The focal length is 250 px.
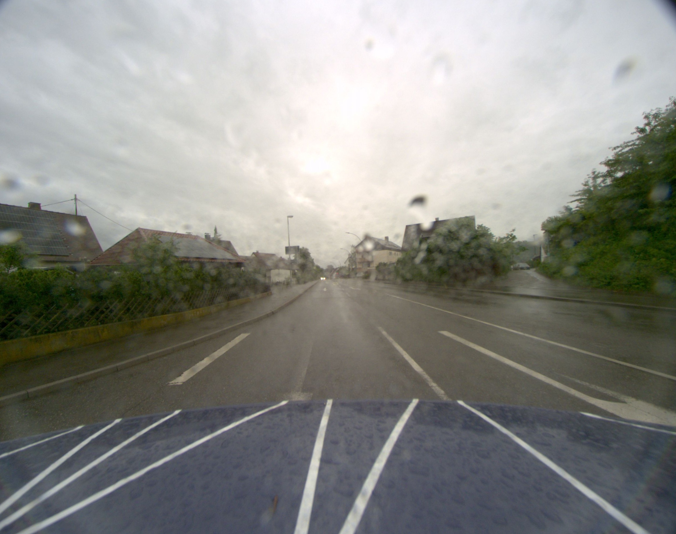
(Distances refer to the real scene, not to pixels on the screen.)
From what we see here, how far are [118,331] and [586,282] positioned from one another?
65.8 feet

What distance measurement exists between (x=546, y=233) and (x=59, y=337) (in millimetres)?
35610

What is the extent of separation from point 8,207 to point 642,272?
41.7 metres

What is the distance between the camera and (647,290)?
34.4 ft

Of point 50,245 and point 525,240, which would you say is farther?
point 525,240

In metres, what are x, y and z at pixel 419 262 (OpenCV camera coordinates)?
(8.31, -0.40, 26.16)

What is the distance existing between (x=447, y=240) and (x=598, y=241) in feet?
28.6

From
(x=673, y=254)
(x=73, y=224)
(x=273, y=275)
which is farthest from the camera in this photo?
(x=273, y=275)

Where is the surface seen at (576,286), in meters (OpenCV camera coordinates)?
(13.30, 1.13, 14.58)

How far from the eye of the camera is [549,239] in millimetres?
25516

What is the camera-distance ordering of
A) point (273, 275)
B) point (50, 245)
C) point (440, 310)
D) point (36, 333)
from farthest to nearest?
point (273, 275), point (50, 245), point (440, 310), point (36, 333)

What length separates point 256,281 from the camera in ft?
48.3

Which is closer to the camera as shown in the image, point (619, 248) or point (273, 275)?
point (619, 248)

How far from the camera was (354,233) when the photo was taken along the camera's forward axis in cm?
5342

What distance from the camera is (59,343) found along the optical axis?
5.12 metres

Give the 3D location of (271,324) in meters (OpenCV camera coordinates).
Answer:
(-2.22, 1.91, 8.36)

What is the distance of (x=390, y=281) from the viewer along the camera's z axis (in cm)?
3341

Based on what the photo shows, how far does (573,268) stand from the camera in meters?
16.1

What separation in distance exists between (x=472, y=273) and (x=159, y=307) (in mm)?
21309

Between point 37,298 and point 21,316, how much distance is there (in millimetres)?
409

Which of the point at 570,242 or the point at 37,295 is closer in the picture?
the point at 37,295

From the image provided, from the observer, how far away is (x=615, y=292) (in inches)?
464

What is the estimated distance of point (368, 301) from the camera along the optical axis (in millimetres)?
13386
